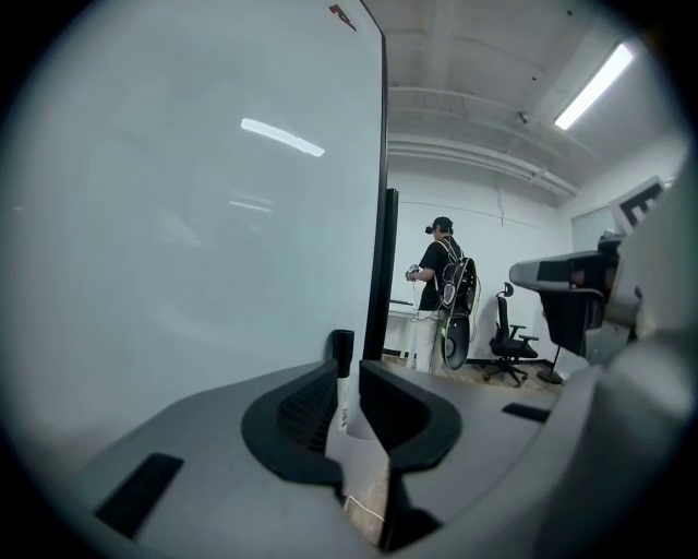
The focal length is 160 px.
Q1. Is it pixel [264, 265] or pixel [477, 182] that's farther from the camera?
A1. pixel [477, 182]

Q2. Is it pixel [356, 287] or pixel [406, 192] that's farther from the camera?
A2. pixel [406, 192]

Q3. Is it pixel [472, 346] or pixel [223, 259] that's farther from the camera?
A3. pixel [472, 346]

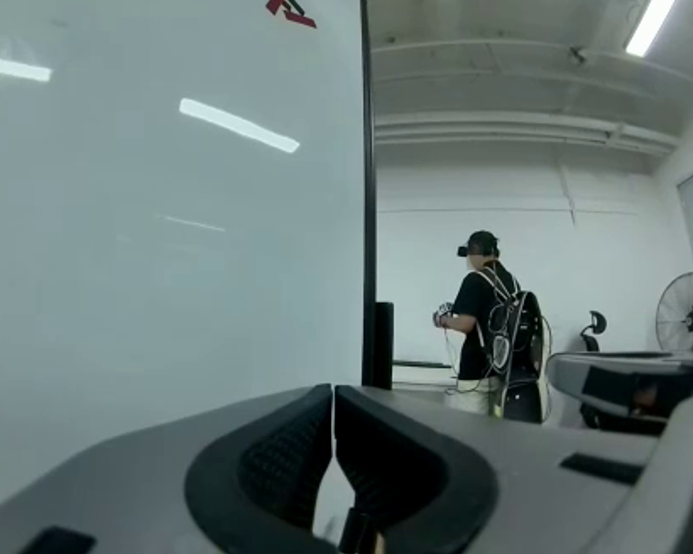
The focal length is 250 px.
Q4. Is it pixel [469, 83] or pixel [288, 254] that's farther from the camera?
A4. pixel [469, 83]

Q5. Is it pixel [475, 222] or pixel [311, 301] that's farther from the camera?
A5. pixel [475, 222]

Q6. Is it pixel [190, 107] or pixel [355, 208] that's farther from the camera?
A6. pixel [355, 208]

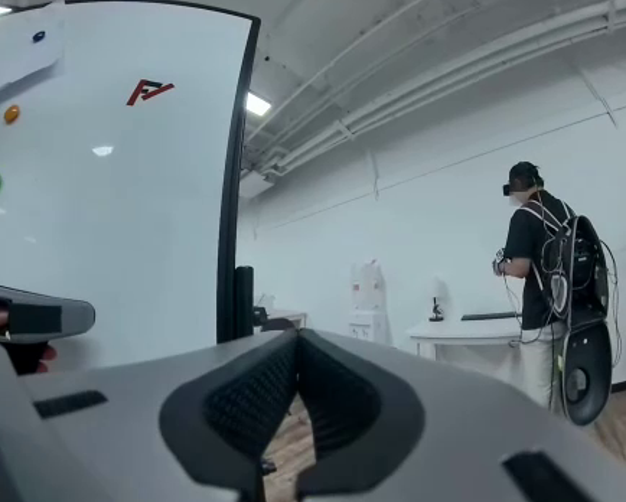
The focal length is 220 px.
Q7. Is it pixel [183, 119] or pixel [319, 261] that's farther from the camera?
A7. pixel [319, 261]

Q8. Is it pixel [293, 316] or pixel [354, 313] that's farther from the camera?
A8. pixel [293, 316]

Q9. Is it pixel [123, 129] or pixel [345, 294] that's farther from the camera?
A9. pixel [345, 294]

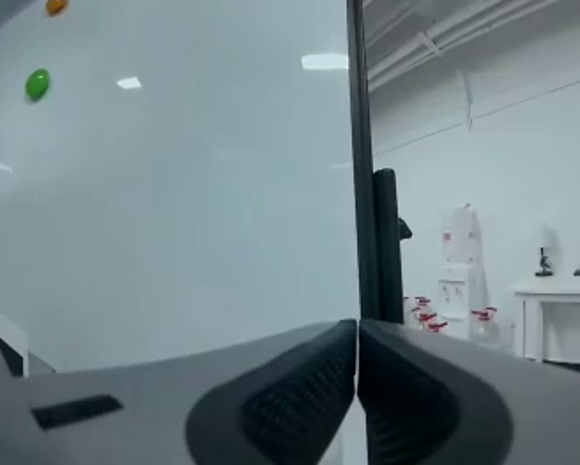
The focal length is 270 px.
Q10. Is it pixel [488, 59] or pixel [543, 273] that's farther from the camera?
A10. pixel [488, 59]

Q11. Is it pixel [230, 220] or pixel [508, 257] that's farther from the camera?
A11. pixel [508, 257]

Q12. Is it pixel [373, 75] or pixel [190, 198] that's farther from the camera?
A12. pixel [373, 75]

